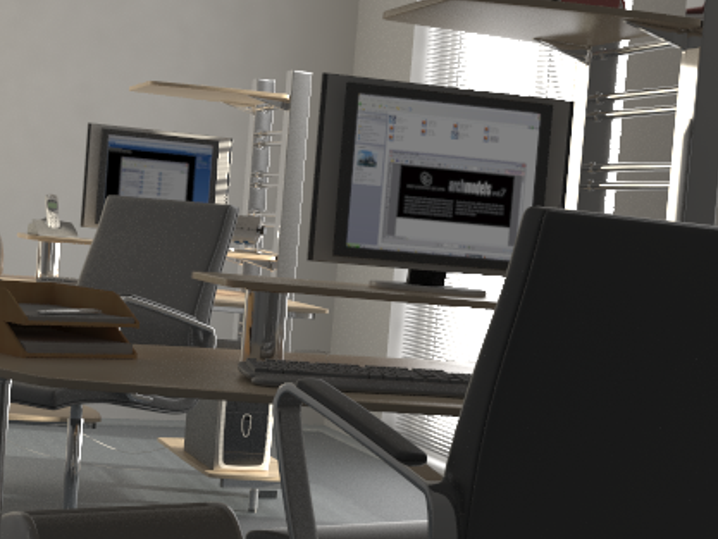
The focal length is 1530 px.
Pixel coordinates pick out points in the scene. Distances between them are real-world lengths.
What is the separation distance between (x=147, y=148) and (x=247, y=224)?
45cm

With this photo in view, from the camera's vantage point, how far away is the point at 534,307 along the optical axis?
1.81 m

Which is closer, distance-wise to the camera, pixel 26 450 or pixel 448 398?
pixel 448 398

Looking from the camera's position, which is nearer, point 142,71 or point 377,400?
point 377,400

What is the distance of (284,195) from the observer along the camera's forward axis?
221 inches

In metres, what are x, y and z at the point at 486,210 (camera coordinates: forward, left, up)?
(3.12, -0.26, 0.12)

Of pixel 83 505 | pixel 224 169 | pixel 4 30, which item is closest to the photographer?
pixel 83 505

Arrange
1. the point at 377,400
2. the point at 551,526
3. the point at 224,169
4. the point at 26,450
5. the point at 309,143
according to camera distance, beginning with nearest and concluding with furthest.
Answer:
the point at 551,526 → the point at 377,400 → the point at 224,169 → the point at 26,450 → the point at 309,143

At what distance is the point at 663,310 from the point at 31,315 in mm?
1232

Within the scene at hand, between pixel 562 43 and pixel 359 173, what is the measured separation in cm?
62

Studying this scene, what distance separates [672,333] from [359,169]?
1.23 meters

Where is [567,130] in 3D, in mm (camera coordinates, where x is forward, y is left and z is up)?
(3144, -430, 289)

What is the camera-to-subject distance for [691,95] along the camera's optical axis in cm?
299

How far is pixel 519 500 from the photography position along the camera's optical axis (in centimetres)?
190

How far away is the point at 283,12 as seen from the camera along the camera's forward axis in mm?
7520

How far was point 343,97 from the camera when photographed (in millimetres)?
3085

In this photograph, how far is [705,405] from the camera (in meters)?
2.04

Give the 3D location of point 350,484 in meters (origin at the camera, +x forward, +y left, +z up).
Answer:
(6.09, 0.03, -0.86)

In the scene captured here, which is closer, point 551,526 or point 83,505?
point 551,526

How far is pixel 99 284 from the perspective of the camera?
4594mm

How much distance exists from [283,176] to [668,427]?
371 centimetres

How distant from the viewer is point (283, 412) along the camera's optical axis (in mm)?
2176

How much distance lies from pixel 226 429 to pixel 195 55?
260 centimetres
